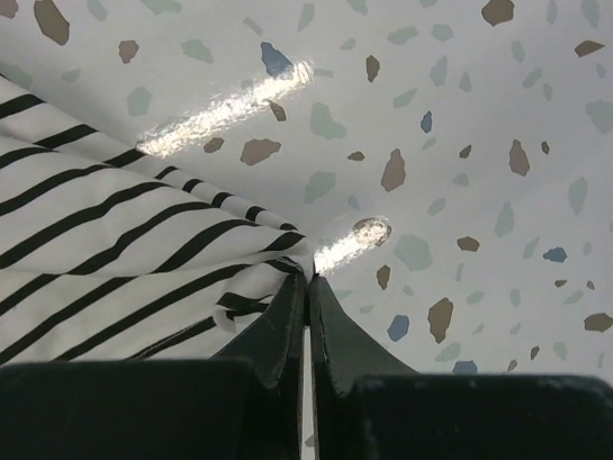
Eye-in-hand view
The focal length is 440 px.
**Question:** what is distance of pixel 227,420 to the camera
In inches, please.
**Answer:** 1.3 in

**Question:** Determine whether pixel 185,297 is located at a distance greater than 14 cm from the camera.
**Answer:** yes

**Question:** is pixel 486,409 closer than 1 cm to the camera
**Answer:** no

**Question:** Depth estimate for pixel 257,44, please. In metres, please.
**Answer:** 0.217 m

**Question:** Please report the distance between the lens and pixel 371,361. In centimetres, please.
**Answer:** 7.9 cm

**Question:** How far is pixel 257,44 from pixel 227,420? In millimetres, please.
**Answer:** 213 mm

